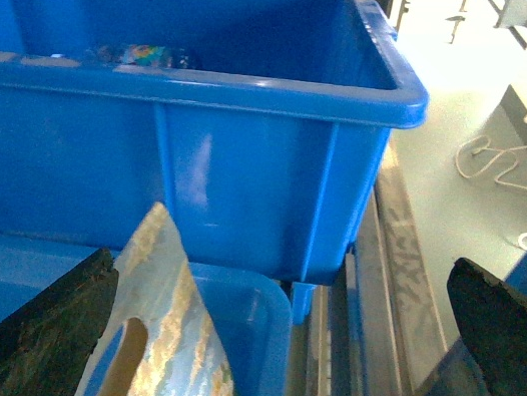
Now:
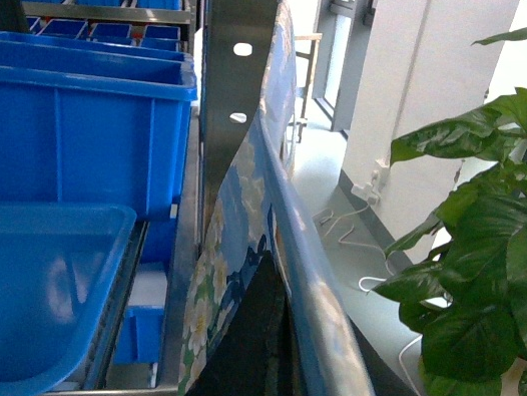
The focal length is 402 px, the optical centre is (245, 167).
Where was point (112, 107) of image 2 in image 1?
[257, 133]
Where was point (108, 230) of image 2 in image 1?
[248, 315]
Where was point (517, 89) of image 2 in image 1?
out of view
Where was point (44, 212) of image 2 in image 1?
hidden
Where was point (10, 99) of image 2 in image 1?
[86, 118]
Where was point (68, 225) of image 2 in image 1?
hidden
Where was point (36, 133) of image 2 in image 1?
[132, 168]
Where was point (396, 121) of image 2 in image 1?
out of view
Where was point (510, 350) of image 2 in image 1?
out of view
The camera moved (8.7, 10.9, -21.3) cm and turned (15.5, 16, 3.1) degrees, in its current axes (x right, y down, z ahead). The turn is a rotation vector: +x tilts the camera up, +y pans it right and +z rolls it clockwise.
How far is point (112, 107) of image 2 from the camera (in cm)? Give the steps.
In image 1: (257, 133)
Lens distortion: small
Corrected for the turn = (257, 133) rotated by (-15.5, -16, -3.1) degrees = (142, 247)
Shift in y = 247 - 107 = 140 px
Pixels from centre = 247 - 167 = 80 px
Depth = (focal length * move down - pixels from centre * move ahead) / shift = (402 * 10.9 - 80 * (-21.3)) / 140 = (4381.8 - (-1704)) / 140 = 6085.8 / 140 = 43.5 cm
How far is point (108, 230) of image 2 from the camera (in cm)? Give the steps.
In image 1: (248, 315)
Lens distortion: small
Corrected for the turn = (248, 315) rotated by (-15.5, -16, -3.1) degrees = (137, 469)
Shift in y = 469 - 230 = 239 px
Pixels from centre = 469 - 167 = 302 px
Depth = (focal length * move down - pixels from centre * move ahead) / shift = (402 * 10.9 - 302 * (-21.3)) / 239 = (4381.8 - (-6432.6)) / 239 = 10814.4 / 239 = 45.2 cm
